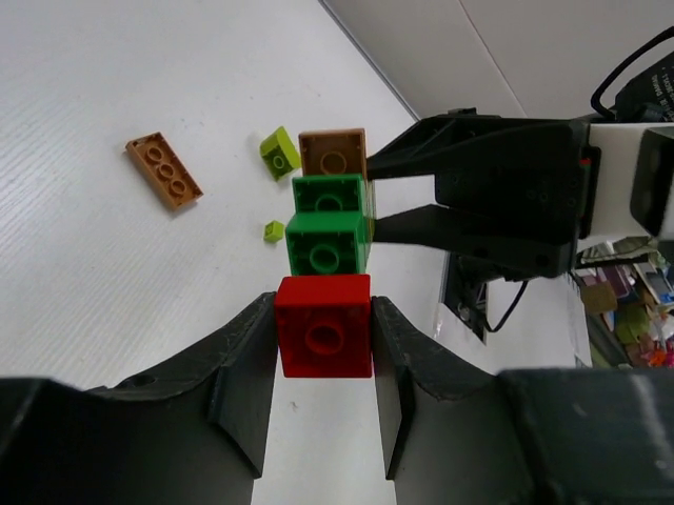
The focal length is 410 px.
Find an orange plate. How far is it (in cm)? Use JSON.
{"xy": [163, 168], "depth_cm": 34.8}
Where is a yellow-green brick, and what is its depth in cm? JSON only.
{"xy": [279, 150], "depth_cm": 43.1}
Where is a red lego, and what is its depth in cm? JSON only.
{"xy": [323, 326], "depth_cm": 13.7}
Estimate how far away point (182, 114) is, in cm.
38.4
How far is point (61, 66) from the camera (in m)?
0.32
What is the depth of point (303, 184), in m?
0.19
